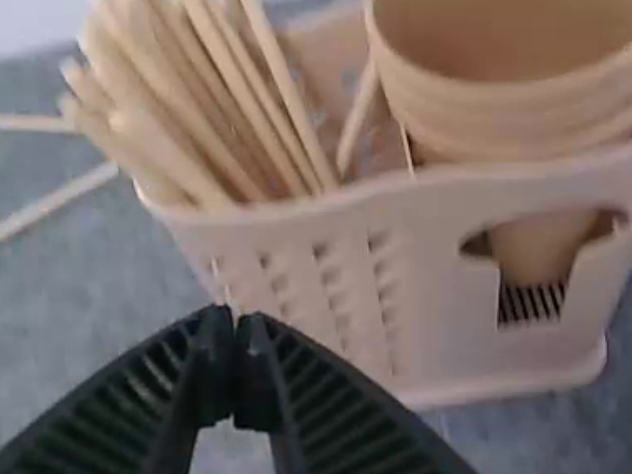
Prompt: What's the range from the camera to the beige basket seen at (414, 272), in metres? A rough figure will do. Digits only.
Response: 0.23

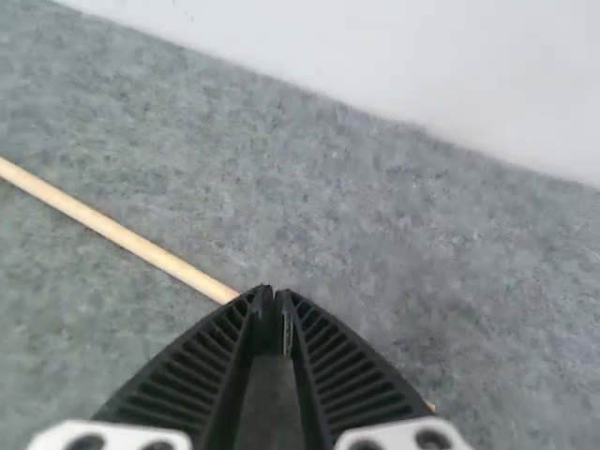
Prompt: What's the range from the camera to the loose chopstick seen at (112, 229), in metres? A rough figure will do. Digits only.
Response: 0.12

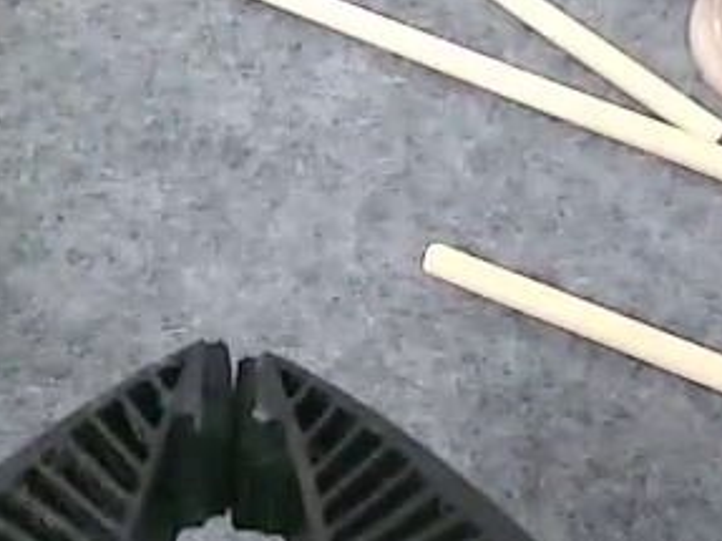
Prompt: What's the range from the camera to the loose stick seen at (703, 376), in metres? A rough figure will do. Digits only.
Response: 0.18

